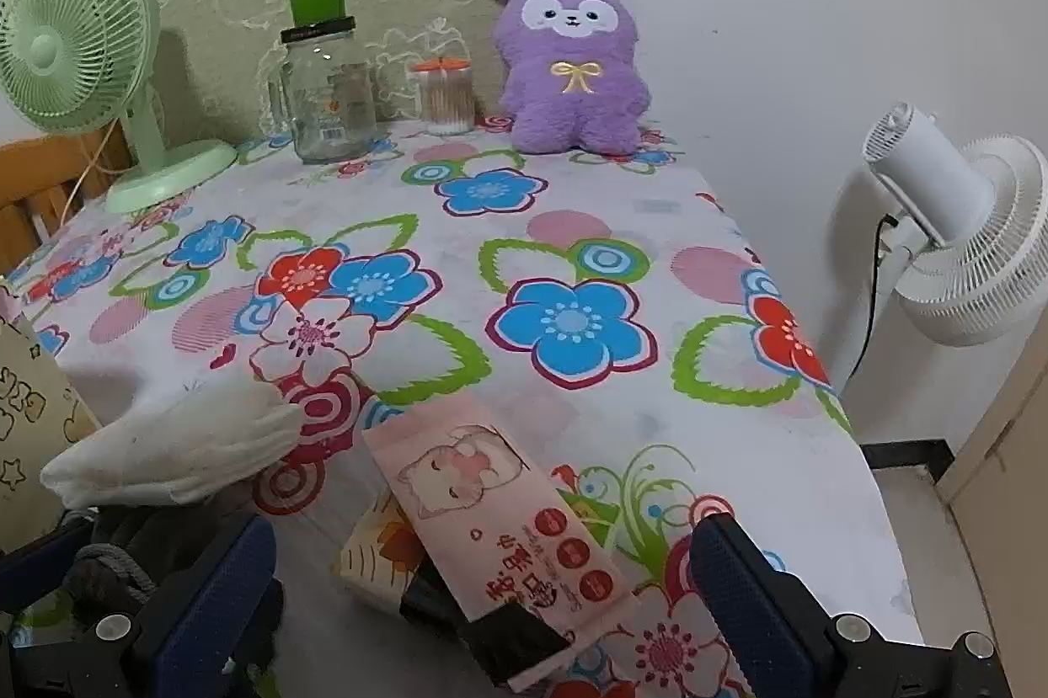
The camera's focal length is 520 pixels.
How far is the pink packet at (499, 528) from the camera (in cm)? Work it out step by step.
Actual size ~ 3.9 cm
Opposite edges: (435, 565), (559, 495)
Size in pixels = sqrt((559 - 435)**2 + (565 - 495)**2) = 142 px
Depth = focal length * actual size / size in pixels = 520 * 3.9 / 142 = 14.3 cm
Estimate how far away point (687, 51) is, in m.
0.472
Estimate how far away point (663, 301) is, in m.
0.257
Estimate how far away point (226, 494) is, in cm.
17.7
